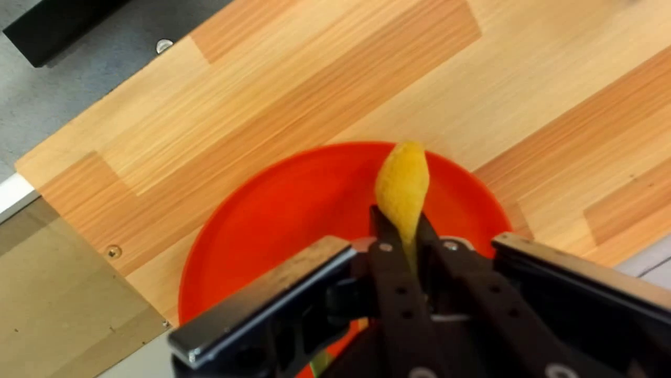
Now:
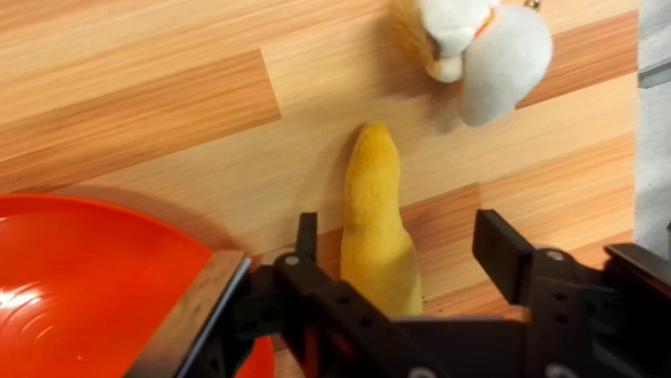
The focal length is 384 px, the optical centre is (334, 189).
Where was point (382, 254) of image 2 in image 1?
moved
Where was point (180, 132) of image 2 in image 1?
[401, 73]
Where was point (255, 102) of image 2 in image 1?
[458, 27]
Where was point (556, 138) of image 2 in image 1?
out of view
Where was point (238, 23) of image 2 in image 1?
out of view
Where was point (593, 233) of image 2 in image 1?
out of view
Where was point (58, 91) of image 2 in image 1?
[306, 64]
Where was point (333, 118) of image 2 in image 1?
[527, 21]
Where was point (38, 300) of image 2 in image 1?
hidden
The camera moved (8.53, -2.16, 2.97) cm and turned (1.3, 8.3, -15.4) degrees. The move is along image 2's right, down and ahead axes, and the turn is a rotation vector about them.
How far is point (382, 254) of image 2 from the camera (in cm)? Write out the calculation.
Same point in image 1: it moved, so can't triangulate
Depth: about 16.8 cm
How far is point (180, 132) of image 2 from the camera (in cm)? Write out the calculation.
Same point in image 1: (401, 73)
Lens distortion: small
Corrected for the turn = (401, 73) rotated by (-1.3, -8.3, 15.4) degrees = (371, 99)
Disparity in x = 371 - 180 = 191 px
Pixels from centre = 371 - 334 = 37 px
Depth = (focal length * move right - pixels from centre * move ahead) / disparity = (384 * 8.53 - 37 * 2.97) / 191 = (3275.52 - 109.89) / 191 = 3165.63 / 191 = 16.6 cm
